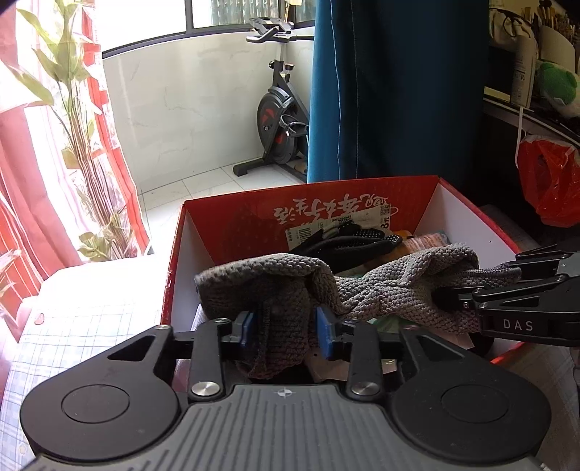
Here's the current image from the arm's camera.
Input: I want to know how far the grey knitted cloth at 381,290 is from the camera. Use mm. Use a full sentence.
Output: The photo places the grey knitted cloth at 381,290 at a depth of 185 mm.
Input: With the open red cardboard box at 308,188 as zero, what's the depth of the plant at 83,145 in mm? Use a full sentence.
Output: The extra depth of the plant at 83,145 over the open red cardboard box at 308,188 is 226 mm.
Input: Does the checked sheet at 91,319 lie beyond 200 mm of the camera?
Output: Yes
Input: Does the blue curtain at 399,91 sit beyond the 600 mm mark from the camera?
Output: No
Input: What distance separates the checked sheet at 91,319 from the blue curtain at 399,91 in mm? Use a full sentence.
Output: The Euclidean distance from the checked sheet at 91,319 to the blue curtain at 399,91 measures 545 mm.
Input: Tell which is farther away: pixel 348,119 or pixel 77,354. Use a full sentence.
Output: Given pixel 348,119 and pixel 77,354, the farther one from the lens is pixel 348,119.
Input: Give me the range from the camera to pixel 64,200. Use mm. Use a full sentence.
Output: Seen from the camera, pixel 64,200 lies at a depth of 440 mm.
